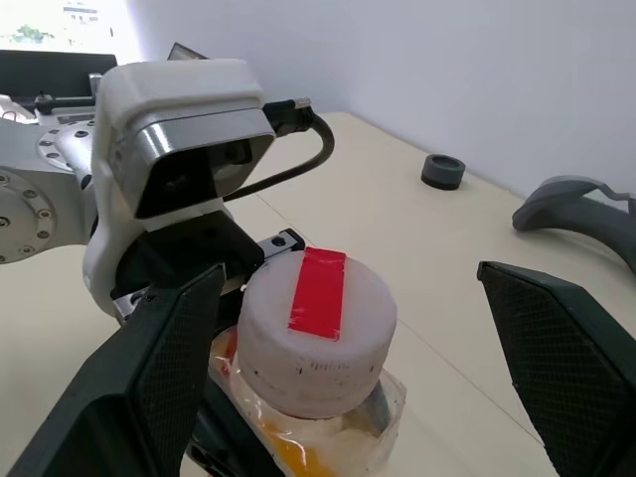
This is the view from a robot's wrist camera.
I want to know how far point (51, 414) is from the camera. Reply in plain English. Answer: 5 cm.
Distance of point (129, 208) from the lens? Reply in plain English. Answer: 13 cm, roughly.
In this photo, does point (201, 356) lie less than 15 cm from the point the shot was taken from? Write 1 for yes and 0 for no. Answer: 1
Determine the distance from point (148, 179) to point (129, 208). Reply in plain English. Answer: They're about 3 cm apart.
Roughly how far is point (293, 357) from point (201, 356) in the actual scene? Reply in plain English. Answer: ~2 cm
